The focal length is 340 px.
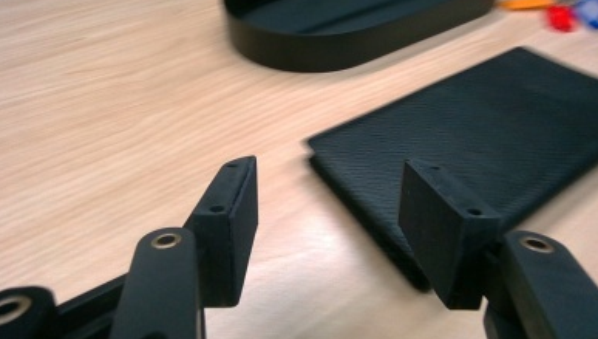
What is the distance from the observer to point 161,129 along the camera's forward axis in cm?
21.4

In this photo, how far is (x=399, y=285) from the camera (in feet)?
0.47

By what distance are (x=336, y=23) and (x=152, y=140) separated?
0.650 feet

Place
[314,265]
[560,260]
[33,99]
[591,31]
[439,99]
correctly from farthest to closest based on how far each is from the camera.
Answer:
[591,31]
[33,99]
[439,99]
[314,265]
[560,260]

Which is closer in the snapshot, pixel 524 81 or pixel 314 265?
pixel 314 265

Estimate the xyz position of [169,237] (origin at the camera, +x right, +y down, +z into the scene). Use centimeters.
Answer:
(-2.7, 1.4, 6.9)

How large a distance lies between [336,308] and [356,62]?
0.18 meters

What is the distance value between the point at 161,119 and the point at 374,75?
0.509ft

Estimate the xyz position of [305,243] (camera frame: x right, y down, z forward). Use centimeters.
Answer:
(0.3, 3.5, 15.8)

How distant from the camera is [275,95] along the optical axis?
0.774 feet

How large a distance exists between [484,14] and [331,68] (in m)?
0.17

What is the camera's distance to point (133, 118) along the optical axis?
222mm

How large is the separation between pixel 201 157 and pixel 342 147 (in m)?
0.08

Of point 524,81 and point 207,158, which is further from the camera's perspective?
point 524,81

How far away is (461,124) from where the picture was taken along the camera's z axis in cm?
19.8

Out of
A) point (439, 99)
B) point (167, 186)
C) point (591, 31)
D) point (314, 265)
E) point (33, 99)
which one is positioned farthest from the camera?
point (591, 31)

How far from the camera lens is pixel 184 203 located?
17.4cm

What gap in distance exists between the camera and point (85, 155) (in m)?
0.20

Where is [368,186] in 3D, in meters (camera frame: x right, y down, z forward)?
(0.035, 0.008, 0.168)

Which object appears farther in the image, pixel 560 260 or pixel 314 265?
pixel 314 265

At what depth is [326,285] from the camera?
0.14 m

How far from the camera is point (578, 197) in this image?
0.566ft

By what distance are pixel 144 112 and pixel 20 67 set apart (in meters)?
0.14
